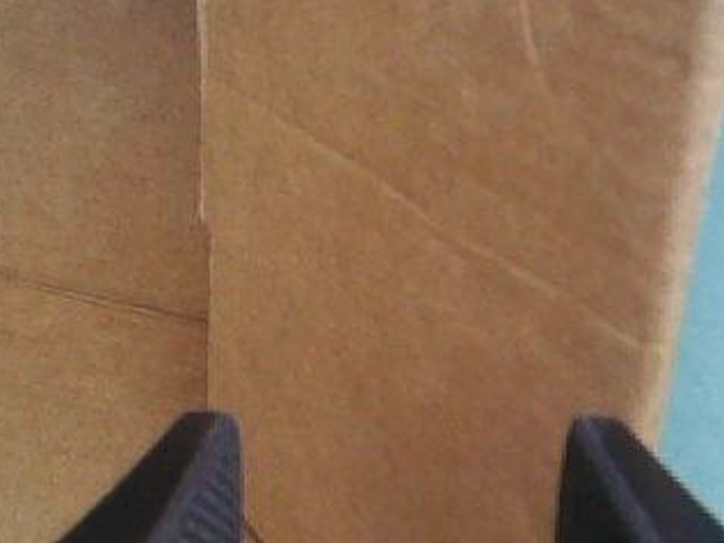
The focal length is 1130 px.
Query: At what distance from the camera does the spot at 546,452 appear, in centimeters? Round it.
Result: About 16 cm
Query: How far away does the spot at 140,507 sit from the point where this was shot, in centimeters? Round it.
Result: About 10 cm
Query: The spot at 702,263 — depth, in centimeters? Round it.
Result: About 28 cm
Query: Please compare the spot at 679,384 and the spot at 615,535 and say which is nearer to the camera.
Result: The spot at 615,535
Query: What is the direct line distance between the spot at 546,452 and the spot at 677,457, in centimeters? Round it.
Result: About 11 cm
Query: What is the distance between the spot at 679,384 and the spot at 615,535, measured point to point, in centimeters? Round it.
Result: About 18 cm
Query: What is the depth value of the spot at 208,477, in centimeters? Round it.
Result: About 10 cm
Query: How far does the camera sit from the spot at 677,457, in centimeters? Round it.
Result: About 26 cm
